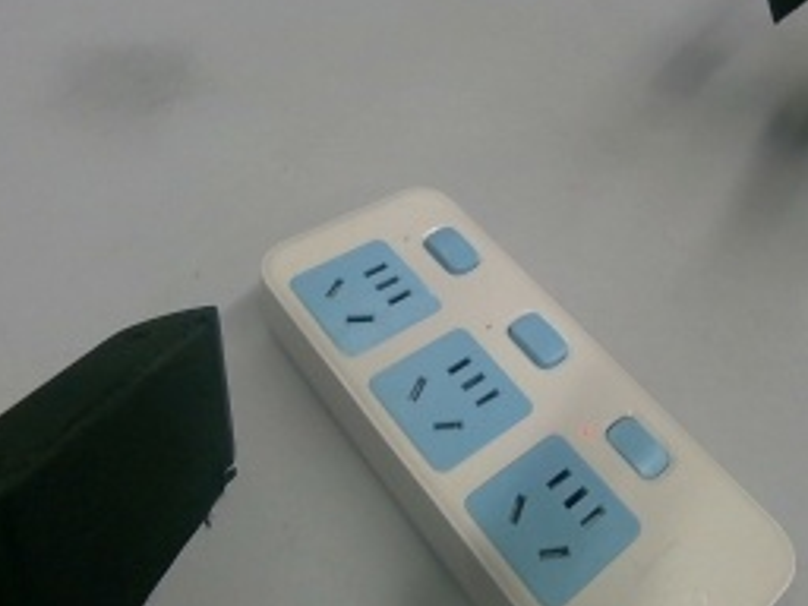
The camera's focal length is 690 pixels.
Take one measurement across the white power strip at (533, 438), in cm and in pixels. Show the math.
Real size ≈ 7.3 cm
Edge pixels: (430, 542), (610, 361)
Size in pixels = √((610 − 430)² + (542 − 361)²) = 255 px
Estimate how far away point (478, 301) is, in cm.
21.3
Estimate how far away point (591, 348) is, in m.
0.209
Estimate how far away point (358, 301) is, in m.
0.205
